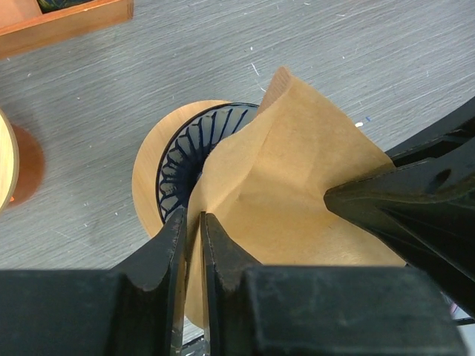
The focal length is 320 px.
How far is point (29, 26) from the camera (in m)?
0.29
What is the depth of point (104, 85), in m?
0.35
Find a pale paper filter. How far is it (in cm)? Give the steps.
Position in the image: (300, 151)
Edge pixels: (188, 213), (383, 153)
Size in pixels = √((383 − 188)² + (213 − 153)²) = 204 px
True size ≈ 8.7 cm
Distance from the camera = focal length × true size ÷ size in pixels = 320 × 8.7 ÷ 204 = 13.6 cm
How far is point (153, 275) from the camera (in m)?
0.07
